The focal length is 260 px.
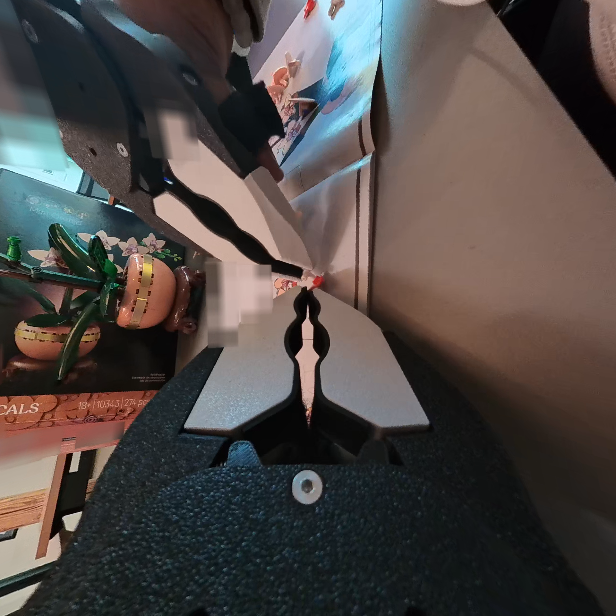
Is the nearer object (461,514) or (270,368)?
(461,514)

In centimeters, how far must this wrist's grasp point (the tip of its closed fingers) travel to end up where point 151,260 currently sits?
20.5

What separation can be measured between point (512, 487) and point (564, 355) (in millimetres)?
43

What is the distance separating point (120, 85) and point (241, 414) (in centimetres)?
13.2

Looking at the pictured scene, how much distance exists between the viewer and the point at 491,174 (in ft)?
0.31

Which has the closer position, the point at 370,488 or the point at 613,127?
the point at 370,488

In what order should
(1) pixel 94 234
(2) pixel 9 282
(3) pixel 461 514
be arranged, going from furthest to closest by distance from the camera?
(1) pixel 94 234
(2) pixel 9 282
(3) pixel 461 514

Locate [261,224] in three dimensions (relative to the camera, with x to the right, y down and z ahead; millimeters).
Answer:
(-22, -40, 123)

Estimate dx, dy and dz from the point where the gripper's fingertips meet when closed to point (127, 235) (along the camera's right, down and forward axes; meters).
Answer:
(-0.238, -0.087, 0.197)

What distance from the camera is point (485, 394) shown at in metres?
0.08

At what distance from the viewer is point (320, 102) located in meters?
0.18

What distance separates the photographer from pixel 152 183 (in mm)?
137

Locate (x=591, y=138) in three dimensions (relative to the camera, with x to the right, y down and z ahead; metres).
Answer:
(0.084, -0.050, 0.077)

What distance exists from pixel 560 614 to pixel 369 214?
132mm

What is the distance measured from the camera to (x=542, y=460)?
72 mm

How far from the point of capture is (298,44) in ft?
0.74

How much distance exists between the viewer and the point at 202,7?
4.52 inches

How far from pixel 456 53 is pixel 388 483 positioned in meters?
0.17

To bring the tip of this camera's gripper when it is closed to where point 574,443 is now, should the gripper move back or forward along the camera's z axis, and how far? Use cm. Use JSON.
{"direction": "back", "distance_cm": 7.6}

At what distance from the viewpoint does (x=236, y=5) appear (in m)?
0.12

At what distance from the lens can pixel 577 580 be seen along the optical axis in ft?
0.14

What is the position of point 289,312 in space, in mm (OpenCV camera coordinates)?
(-8, 2, 106)

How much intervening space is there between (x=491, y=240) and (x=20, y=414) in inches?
14.69

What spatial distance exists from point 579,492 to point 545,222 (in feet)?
0.25

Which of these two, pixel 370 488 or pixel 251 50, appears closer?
pixel 370 488

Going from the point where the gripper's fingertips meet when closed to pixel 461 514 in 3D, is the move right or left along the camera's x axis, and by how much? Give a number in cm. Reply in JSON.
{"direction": "right", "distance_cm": 2.7}

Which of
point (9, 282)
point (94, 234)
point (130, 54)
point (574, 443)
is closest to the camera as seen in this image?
point (574, 443)
